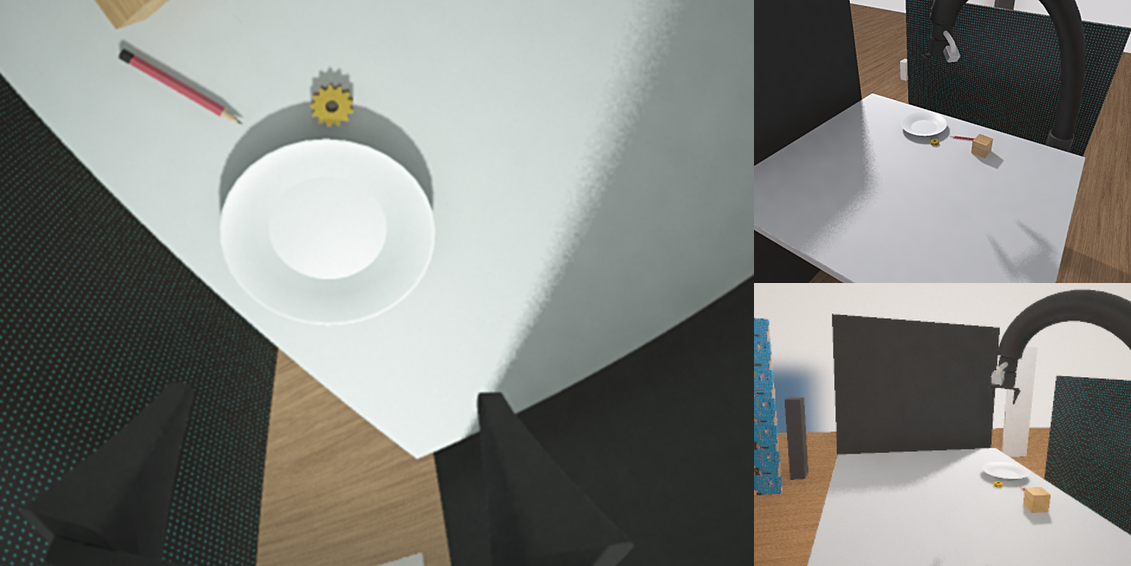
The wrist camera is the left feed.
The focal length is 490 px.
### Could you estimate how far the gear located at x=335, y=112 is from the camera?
about 13in

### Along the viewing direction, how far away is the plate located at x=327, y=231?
about 16in

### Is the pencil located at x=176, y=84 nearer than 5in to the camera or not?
no

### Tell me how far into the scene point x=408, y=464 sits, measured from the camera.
about 84in

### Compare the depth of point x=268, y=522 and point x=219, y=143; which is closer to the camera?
point x=219, y=143

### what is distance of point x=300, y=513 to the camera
about 94in

